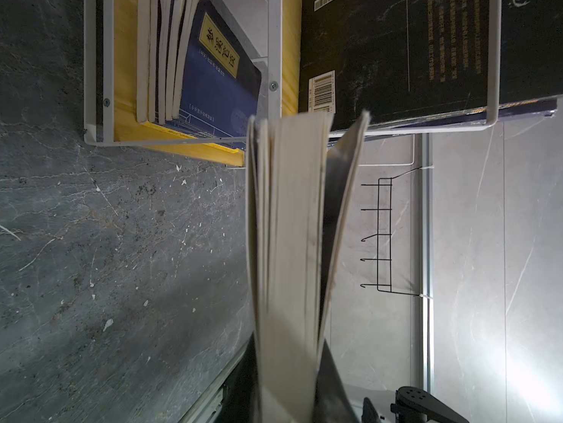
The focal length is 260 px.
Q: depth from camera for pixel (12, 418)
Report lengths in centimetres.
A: 22.5 centimetres
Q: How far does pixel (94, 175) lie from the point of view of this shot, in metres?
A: 0.274 metres
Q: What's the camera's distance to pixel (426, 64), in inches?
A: 7.5 inches
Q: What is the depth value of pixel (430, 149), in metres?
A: 0.782 metres
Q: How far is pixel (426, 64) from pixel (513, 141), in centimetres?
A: 79.7 centimetres
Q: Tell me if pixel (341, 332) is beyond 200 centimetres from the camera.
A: no
